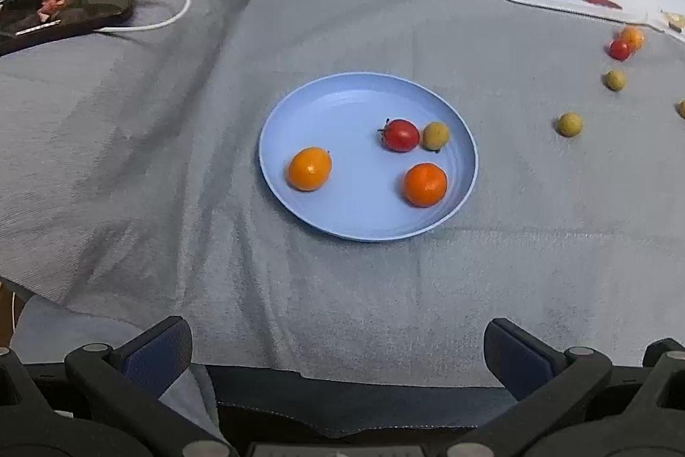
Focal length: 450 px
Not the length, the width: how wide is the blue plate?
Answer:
About 192 millimeters
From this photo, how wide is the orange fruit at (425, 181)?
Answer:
About 37 millimeters
